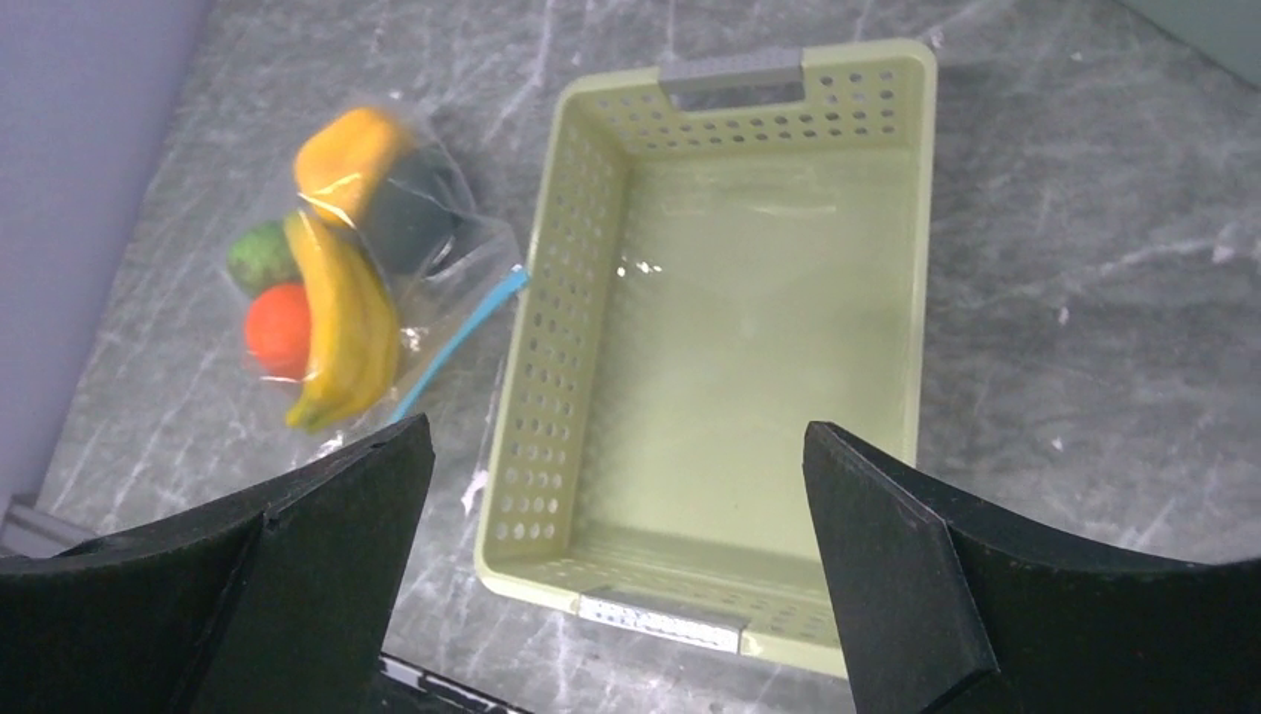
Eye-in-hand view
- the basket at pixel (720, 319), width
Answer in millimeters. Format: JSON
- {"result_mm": 209}
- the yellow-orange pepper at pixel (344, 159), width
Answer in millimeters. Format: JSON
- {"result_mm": 88}
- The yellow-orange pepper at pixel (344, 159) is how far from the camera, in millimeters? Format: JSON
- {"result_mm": 471}
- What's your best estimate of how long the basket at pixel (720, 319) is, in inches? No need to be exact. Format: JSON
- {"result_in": 12}
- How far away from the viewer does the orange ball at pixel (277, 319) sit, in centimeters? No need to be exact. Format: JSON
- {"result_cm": 46}
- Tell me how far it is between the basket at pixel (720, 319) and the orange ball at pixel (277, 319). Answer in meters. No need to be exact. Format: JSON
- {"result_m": 0.32}
